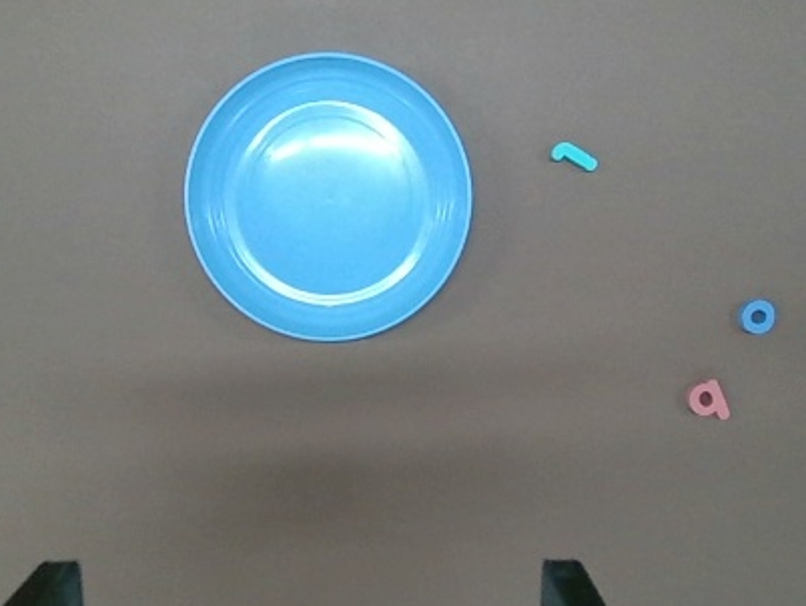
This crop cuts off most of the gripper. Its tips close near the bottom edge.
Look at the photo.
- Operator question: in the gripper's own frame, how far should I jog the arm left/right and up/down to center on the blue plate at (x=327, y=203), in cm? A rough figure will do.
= 2 left and 8 up
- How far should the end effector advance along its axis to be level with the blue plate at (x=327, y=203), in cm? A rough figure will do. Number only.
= 40
